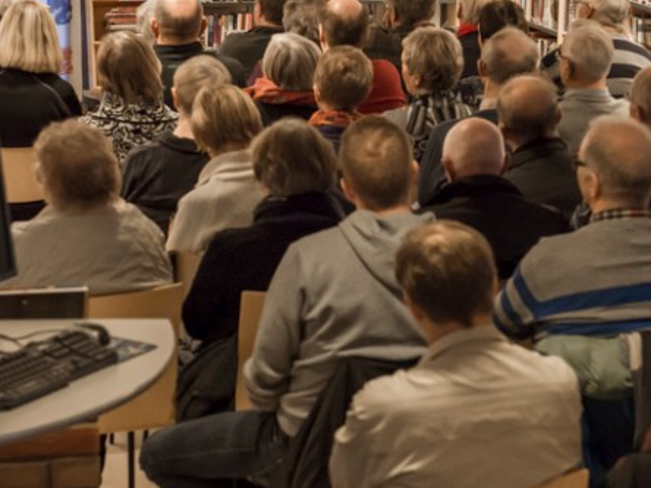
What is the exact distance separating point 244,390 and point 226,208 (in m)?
0.76

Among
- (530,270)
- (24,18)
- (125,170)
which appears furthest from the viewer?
(24,18)

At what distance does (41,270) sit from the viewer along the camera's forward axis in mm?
4637

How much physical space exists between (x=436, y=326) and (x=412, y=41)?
312 centimetres

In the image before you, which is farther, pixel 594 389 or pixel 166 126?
pixel 166 126

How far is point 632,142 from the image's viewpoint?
4.20 m

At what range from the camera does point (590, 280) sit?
13.4ft

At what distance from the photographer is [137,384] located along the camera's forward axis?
11.6 ft

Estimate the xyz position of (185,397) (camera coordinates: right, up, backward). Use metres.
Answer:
(-0.36, -0.40, -4.72)

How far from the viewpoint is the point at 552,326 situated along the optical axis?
4090 mm

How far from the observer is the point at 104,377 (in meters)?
3.60

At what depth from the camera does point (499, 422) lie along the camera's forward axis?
11.4 ft

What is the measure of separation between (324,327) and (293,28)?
4.19 metres

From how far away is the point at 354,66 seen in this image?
6.11 metres

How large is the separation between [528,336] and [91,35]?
297 inches

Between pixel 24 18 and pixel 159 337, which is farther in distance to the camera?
pixel 24 18

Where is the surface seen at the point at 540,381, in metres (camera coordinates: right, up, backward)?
(0.42, -0.27, -3.55)

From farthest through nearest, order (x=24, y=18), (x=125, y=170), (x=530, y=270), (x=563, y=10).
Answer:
(x=563, y=10) > (x=24, y=18) > (x=125, y=170) > (x=530, y=270)

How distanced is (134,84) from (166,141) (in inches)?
31.0

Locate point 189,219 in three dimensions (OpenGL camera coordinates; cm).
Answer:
(-38, 7, -518)

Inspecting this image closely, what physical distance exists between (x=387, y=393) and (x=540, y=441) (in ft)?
1.02

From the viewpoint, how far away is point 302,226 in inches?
181

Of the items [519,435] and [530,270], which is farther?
[530,270]
